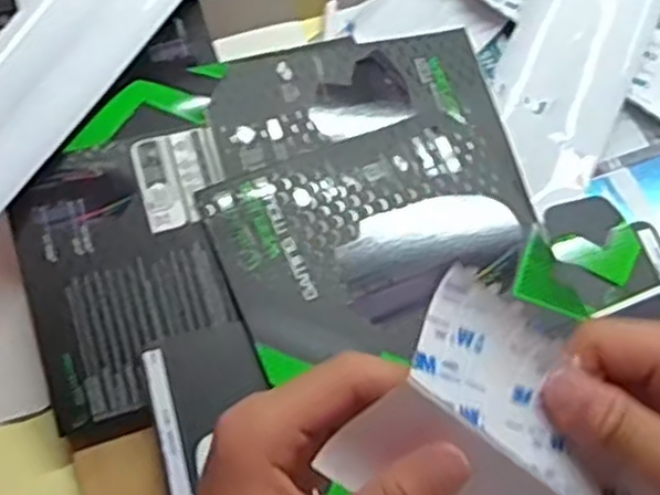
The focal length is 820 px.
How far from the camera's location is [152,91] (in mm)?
506

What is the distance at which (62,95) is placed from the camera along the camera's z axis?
49.8 centimetres

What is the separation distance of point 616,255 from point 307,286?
0.619ft

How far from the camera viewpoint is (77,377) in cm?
44.6

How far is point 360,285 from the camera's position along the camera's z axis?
46.6cm

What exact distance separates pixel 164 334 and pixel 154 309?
0.050 feet

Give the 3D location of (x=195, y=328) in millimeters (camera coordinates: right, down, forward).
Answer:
(-75, 45, 460)

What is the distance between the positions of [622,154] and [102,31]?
1.148ft

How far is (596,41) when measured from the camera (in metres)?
0.56

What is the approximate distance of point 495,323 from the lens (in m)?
0.29

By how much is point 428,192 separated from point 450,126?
0.160 feet

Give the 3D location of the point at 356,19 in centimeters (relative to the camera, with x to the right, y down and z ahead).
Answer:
(1.9, -16.4, 58.7)

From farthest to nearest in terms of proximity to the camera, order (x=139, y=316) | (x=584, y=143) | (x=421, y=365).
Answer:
(x=584, y=143)
(x=139, y=316)
(x=421, y=365)

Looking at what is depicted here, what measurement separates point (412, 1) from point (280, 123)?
17.1 cm

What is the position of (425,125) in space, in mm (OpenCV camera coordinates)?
(60, -76, 508)

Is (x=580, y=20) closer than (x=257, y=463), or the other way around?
(x=257, y=463)

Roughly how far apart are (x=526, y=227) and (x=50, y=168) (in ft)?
0.92

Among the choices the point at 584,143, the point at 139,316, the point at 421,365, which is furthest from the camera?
the point at 584,143

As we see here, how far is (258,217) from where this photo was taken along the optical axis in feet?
1.56

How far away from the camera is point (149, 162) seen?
480mm

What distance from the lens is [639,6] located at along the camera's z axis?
568 millimetres

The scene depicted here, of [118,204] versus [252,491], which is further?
[118,204]

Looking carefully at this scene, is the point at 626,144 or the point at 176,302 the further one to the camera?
the point at 626,144
